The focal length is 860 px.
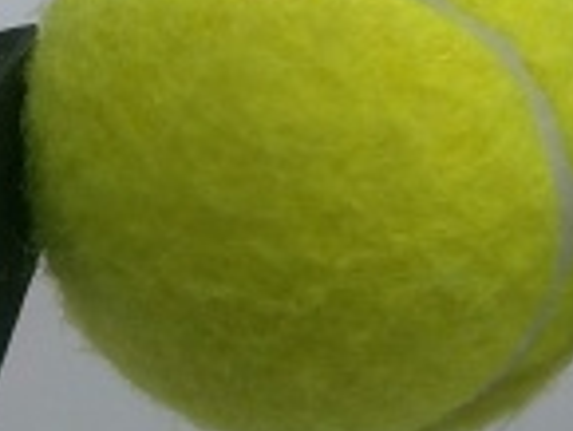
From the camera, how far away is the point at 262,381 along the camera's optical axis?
8.8 centimetres

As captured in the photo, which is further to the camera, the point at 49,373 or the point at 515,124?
the point at 49,373

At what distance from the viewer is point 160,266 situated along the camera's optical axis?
0.085m

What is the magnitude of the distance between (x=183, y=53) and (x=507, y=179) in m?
0.032

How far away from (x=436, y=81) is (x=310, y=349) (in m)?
0.028

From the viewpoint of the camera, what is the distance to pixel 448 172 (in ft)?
0.256

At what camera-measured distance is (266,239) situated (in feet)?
0.263

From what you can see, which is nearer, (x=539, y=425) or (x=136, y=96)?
(x=136, y=96)

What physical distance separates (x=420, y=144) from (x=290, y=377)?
2.7 cm

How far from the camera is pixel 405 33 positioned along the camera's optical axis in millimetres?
76

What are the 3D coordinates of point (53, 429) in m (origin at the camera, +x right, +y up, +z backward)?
(-0.062, -0.056, -0.229)

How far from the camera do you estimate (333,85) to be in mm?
76

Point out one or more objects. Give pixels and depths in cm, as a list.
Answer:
- fuzzy yellow-green tennis ball (341, 136): 7.7 cm

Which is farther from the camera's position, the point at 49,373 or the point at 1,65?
the point at 49,373

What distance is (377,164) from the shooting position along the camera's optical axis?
0.077 metres

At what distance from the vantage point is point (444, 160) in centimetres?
7.8

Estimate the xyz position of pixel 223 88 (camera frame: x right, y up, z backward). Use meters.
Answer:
(-0.006, 0.012, -0.078)
